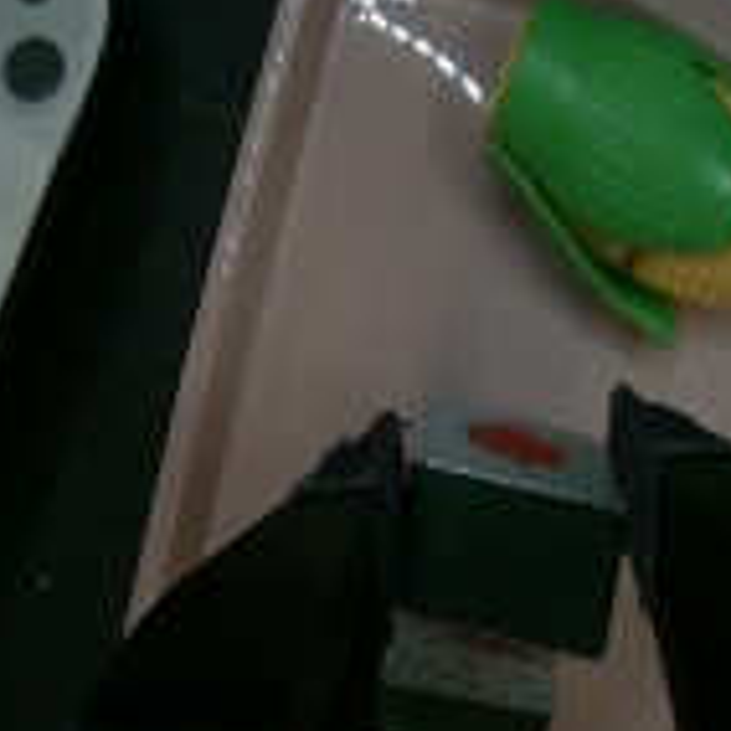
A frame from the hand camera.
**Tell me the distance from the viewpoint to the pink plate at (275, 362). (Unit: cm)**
21.4 cm.

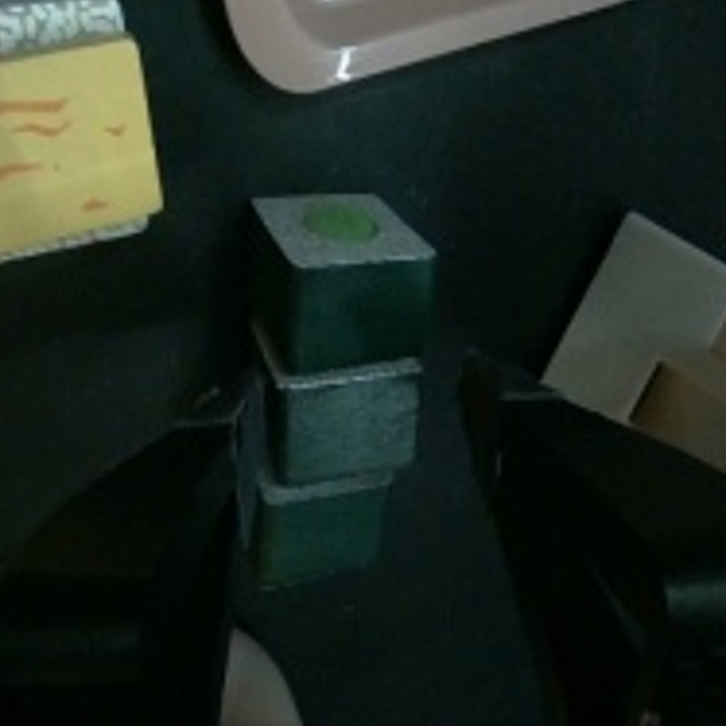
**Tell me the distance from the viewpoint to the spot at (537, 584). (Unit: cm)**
11.6 cm.

